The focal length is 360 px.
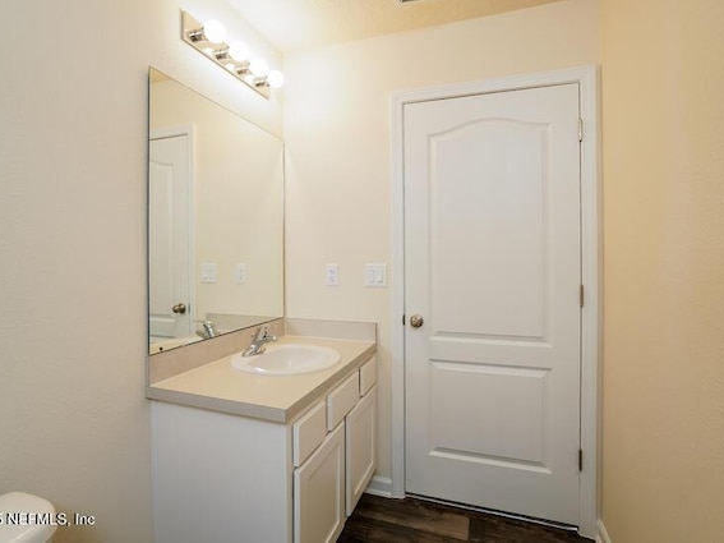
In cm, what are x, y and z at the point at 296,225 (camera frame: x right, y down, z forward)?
(-38, -27, 208)

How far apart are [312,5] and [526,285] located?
166 centimetres

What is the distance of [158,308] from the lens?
1322 mm

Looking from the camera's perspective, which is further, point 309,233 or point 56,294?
point 309,233

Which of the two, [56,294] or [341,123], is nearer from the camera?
[56,294]

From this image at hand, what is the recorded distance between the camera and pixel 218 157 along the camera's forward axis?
165cm

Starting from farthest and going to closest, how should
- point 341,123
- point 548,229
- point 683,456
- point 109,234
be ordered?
point 341,123 > point 548,229 > point 109,234 > point 683,456

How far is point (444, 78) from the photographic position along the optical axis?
1813 mm

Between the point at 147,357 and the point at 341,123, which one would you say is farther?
the point at 341,123

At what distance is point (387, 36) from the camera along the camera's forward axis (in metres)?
1.89

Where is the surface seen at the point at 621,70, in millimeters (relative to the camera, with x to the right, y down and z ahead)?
(994, -768, 1364)

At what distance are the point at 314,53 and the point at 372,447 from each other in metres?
2.18

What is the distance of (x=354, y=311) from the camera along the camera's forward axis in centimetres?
197

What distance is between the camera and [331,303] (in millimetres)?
2012

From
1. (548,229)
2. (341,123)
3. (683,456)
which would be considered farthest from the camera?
(341,123)

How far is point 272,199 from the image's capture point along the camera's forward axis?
2008 mm

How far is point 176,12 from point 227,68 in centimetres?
28

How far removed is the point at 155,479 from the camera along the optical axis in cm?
129

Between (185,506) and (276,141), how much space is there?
1.74 m

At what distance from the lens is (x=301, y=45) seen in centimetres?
200

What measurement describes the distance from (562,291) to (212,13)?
200 cm

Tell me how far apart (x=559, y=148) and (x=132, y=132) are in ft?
5.75

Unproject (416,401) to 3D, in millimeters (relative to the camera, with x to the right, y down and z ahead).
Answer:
(290, 685, 1878)
